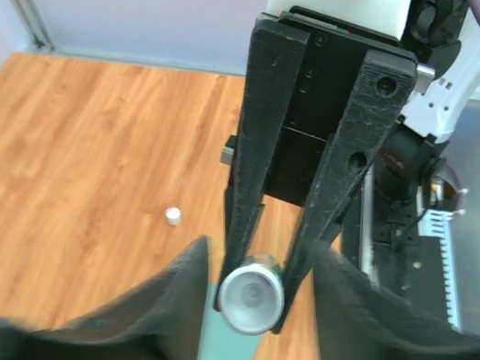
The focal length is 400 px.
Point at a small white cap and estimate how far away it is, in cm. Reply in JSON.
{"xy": [250, 291], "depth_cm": 11.9}
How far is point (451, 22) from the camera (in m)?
0.286
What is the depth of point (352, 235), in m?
0.606
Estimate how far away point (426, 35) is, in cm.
27.4
